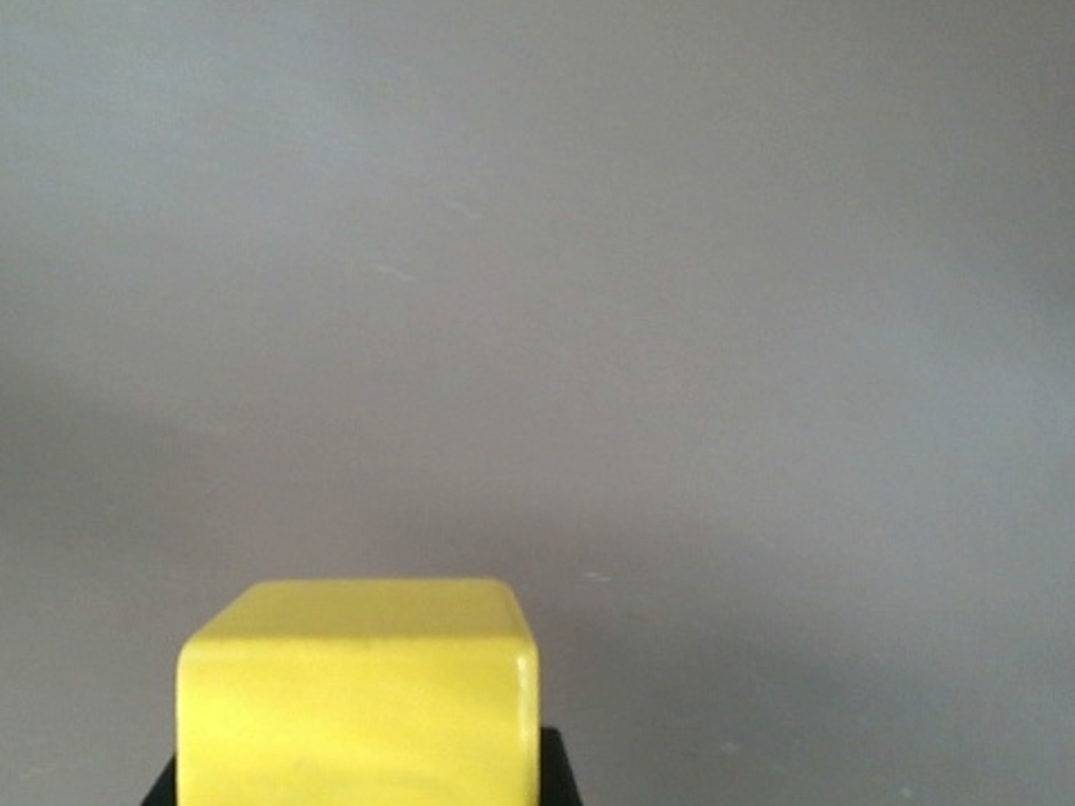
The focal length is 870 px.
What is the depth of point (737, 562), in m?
0.335
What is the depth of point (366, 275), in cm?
32.6
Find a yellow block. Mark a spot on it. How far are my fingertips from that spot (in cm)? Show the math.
Where the fingertips would meet: pixel (381, 773), depth ~ 16.4 cm
Yellow block: pixel (360, 712), depth ~ 12.0 cm
Ahead = object depth - fingertip depth = 12.0 - 16.4 = -4.4 cm
Right of the fingertips ~ 0.0 cm
Down from the fingertips ~ -2.4 cm
Straight-line distance = sqrt(ahead**2 + right**2 + down**2) = sqrt((-4.4)**2 + 0.0**2 + (-2.4)**2) = 5.0 cm
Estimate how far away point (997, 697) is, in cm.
33.8
